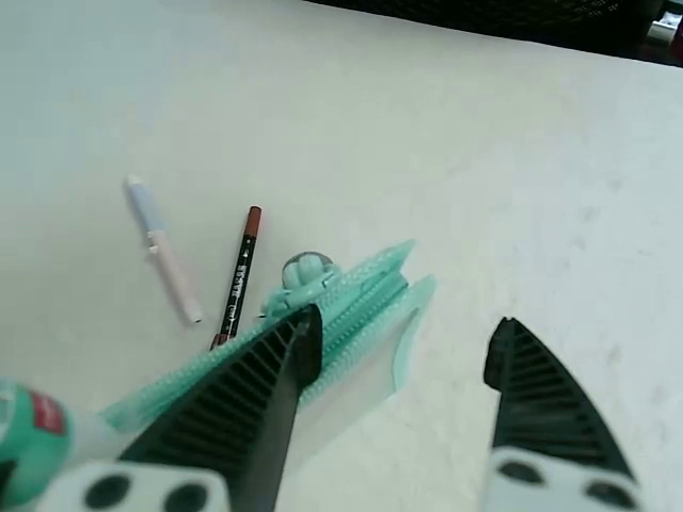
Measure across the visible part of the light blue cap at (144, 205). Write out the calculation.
True size ~ 4.1 cm
Edges: (131, 175), (155, 229)
Size in the image = sqrt((155 - 131)**2 + (229 - 175)**2) = 59 px
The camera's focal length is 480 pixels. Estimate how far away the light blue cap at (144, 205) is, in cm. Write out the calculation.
Distance from the camera = focal length * true size / size in the image = 480 * 4.1 / 59 = 33.4 cm
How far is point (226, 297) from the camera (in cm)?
30.2
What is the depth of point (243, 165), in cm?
32.1
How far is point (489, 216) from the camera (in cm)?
30.5
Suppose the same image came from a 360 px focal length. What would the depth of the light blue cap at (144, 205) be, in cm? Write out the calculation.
Distance from the camera = focal length * true size / size in the image = 360 * 4.1 / 59 = 25.0 cm
